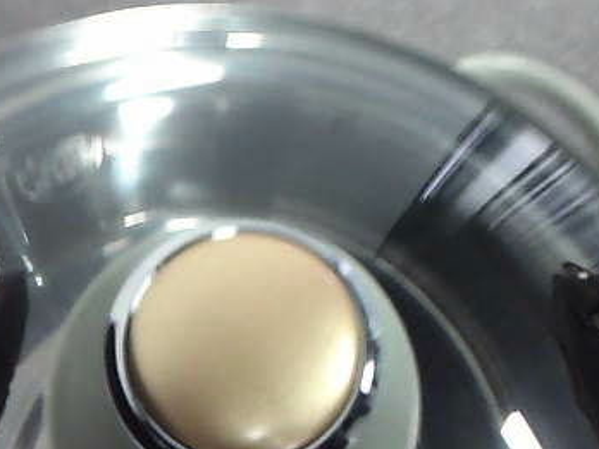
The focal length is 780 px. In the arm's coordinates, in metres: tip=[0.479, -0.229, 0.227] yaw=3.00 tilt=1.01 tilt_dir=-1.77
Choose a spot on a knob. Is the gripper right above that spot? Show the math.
Knob: at (236, 350)
Going straight down, the gripper lands at: (292, 292)
Offset right in the image ≈ -0.010 m
Offset up in the image ≈ -0.010 m
Image right, in the arm's axes = (cos(yaw), sin(yaw)) = (cos(3.00), sin(3.00)) = (-0.990, 0.141)
Image up, in the arm's axes = (-sin(yaw), cos(yaw)) = (-0.141, -0.990)
Move = offset right × image right + offset up × image up = -0.010 × (-0.990, 0.141) + (-0.010) × (-0.141, -0.990) = (0.011, 0.008) m
Goal = tip + move = (0.479, -0.229) + (0.011, 0.008) = (0.490, -0.221) m
Length of the move = √(0.011² + 0.008²) = 0.014 m
Lined up (within 0.02 m)? 0.014 < 0.02, so yes
